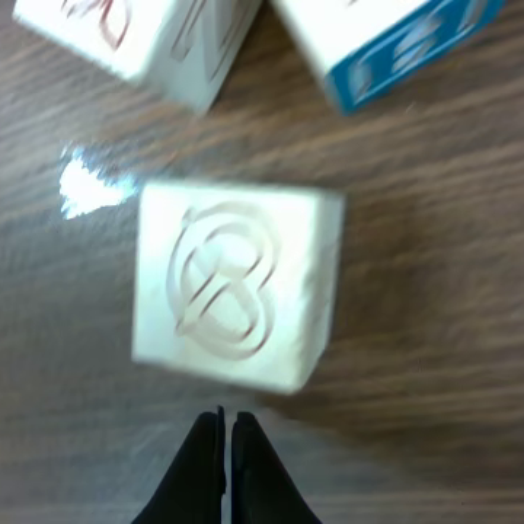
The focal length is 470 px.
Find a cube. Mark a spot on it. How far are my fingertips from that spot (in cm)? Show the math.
Where the fingertips would meet: at (225, 434), depth ≈ 9.5 cm
Cube: at (239, 242), depth ≈ 7.1 cm
Forward = object depth − fingertip depth = 7.1 − 9.5 = -2.4 cm
Right of the fingertips ≈ 0.2 cm
Down from the fingertips ≈ -3.8 cm
Distance = √(forward² + right² + down²) = √((-2.4)² + 0.2² + (-3.8)²) = 4.5 cm
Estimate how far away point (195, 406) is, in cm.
11.1
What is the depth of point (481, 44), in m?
0.084
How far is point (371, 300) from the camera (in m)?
0.095
